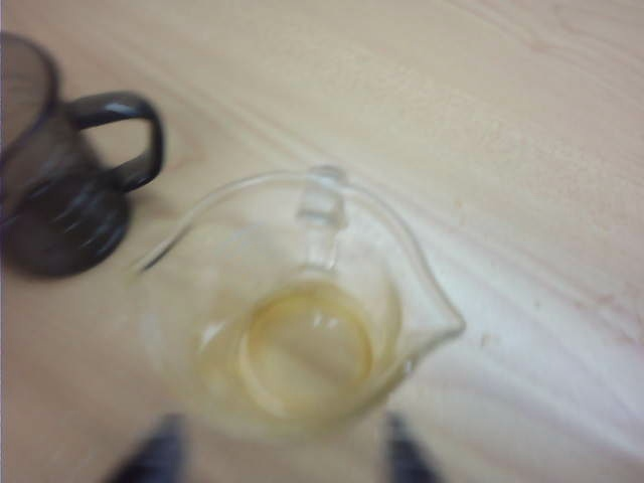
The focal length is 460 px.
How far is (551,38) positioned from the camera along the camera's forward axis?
8.71 inches

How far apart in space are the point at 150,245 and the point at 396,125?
0.111m

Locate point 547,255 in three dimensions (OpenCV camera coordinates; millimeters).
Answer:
(80, 5, 167)

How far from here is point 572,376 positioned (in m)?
0.147

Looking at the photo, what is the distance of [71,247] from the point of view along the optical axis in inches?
5.99

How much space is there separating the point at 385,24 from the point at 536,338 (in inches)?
6.43

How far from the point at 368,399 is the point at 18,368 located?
0.376 ft

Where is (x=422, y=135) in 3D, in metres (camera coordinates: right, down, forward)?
(0.040, -0.044, 0.194)

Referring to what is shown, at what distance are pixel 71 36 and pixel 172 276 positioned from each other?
14.6 centimetres

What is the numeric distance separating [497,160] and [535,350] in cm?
7.8

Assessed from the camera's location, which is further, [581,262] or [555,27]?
[555,27]

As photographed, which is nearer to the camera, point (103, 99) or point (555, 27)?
point (103, 99)

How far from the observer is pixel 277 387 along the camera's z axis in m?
0.146

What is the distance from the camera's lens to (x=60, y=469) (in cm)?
13.7

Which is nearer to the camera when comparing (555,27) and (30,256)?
(30,256)

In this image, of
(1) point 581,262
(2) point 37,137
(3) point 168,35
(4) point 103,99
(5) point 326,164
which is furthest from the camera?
(3) point 168,35

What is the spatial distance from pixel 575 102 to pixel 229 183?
0.153m

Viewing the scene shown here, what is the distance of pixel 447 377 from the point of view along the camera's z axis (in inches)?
5.81

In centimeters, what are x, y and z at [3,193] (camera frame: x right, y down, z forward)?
(-8.5, -1.2, 12.0)

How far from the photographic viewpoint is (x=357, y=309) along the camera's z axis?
158mm

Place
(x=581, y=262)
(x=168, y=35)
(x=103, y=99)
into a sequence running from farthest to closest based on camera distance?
1. (x=168, y=35)
2. (x=581, y=262)
3. (x=103, y=99)

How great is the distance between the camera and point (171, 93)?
0.206m

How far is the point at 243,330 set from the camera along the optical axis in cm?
15.5
